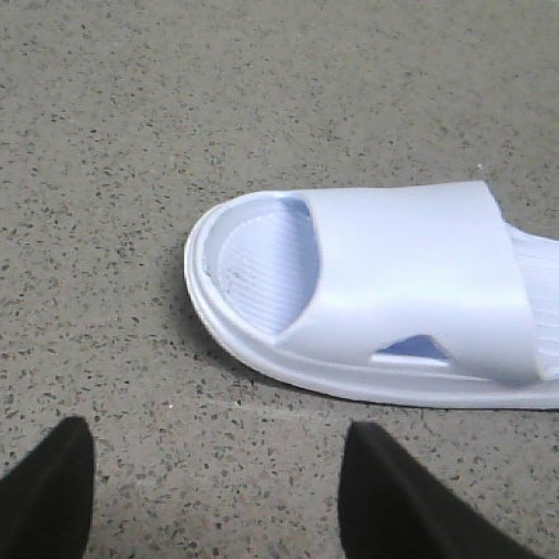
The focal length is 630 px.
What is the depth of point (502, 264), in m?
0.237
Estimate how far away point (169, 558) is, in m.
0.206
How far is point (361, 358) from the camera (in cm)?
23.6
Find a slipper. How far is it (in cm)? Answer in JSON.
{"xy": [405, 296], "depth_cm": 23.1}
